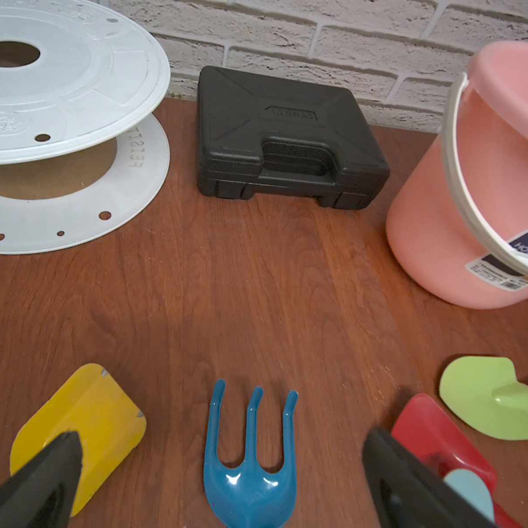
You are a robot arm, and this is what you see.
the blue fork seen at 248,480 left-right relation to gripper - Right
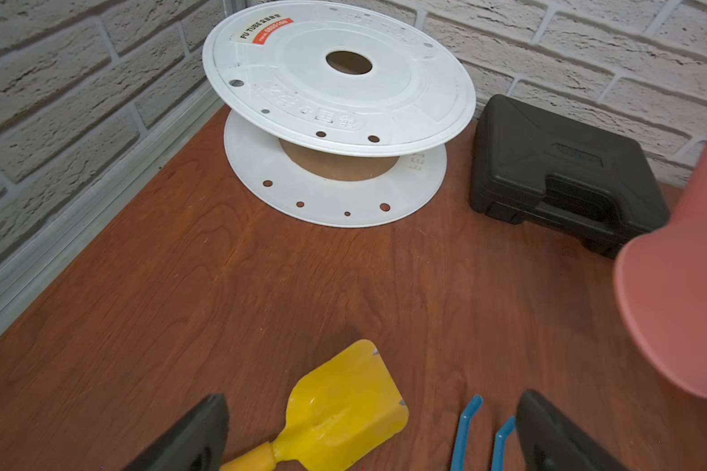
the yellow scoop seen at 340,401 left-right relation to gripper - Left
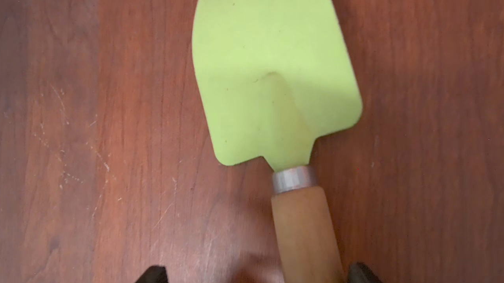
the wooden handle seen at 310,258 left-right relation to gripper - Right
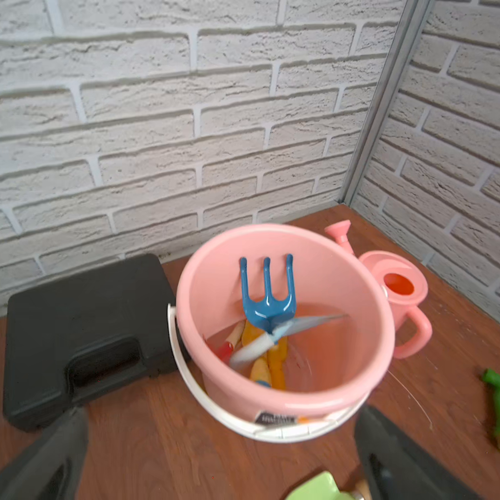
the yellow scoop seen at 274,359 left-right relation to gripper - Right
